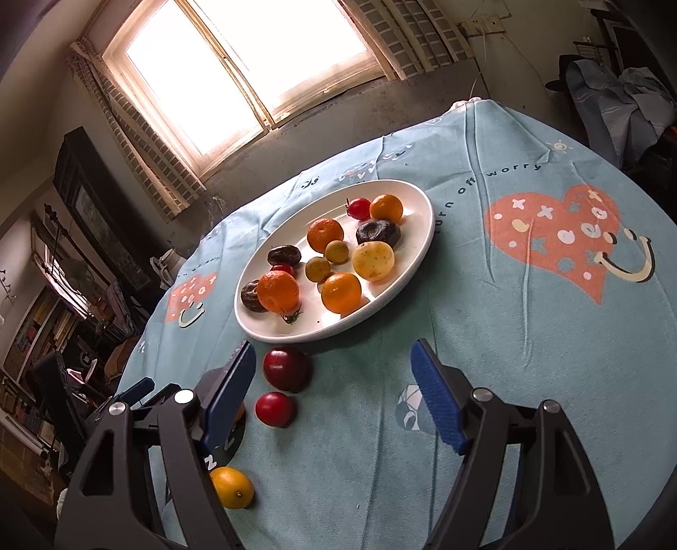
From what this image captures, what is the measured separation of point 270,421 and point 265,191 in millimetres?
1195

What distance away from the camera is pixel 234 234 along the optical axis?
1.885 feet

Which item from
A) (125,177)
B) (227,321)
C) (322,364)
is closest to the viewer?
(322,364)

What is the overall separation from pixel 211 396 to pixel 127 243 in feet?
5.772

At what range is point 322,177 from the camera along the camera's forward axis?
1.844 feet

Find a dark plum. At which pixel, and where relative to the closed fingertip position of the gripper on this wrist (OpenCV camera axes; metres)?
(285,368), offset (-0.042, 0.040, 0.074)

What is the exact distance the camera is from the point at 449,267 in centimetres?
21.1

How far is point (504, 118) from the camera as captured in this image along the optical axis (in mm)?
326

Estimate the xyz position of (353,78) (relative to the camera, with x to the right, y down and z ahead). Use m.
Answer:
(0.074, -0.775, 0.805)

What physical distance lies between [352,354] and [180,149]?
1.459 metres

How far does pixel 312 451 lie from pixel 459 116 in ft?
1.913

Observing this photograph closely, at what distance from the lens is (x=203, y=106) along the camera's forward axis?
976 mm

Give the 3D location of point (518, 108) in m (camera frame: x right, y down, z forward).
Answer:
(0.779, -0.710, 0.720)

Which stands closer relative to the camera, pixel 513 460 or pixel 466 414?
pixel 466 414

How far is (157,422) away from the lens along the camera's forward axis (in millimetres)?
60

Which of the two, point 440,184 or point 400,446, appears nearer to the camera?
point 400,446

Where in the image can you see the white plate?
(416, 253)

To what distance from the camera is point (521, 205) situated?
200 millimetres

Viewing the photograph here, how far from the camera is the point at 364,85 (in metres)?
0.826
